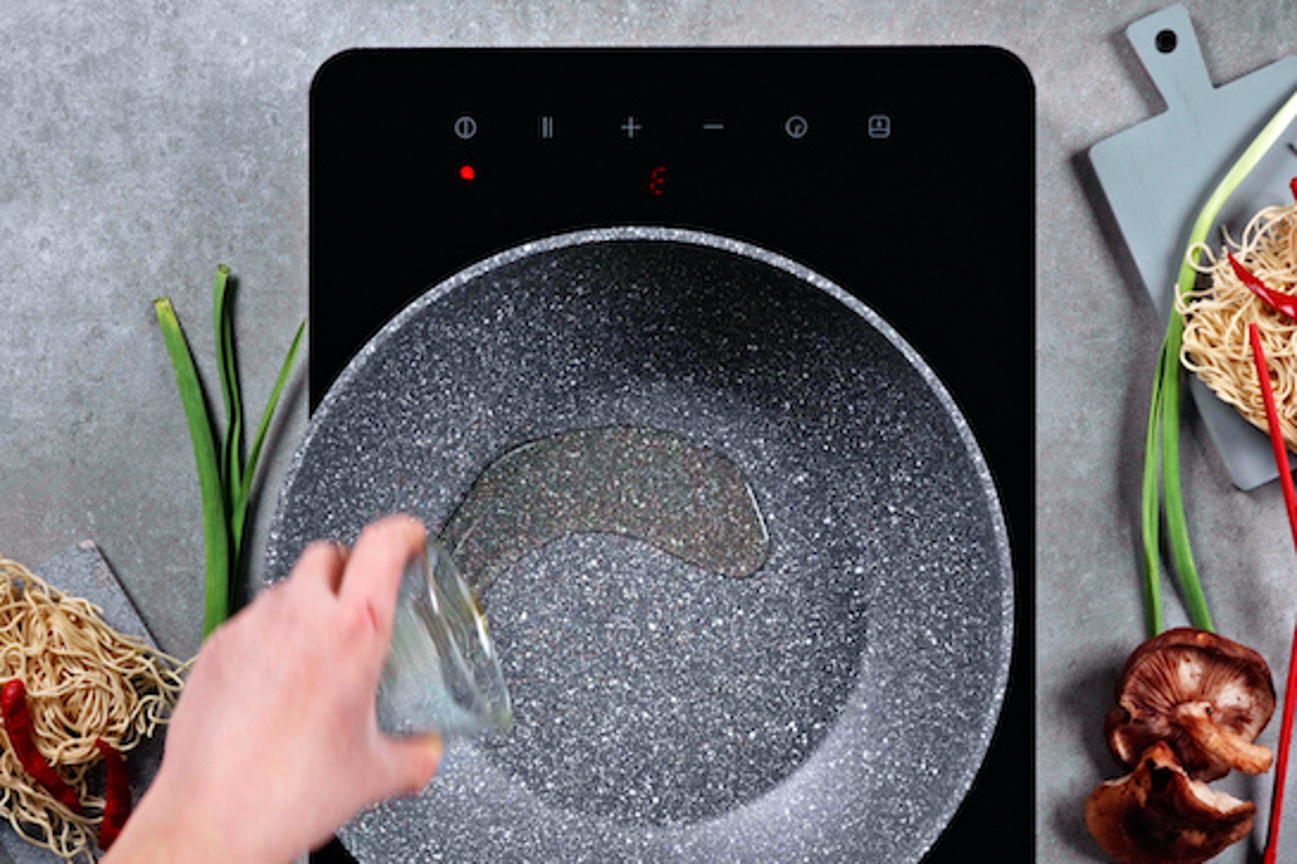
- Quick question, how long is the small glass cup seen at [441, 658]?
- 0.070 meters.
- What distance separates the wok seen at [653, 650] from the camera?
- 0.683 meters.
